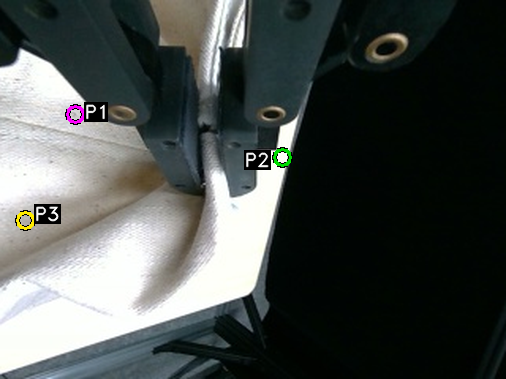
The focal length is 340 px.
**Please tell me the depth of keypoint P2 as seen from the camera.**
661 millimeters

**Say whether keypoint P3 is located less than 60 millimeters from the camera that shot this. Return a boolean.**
False

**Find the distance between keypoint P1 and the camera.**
162 millimeters

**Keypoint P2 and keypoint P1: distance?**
519 millimeters

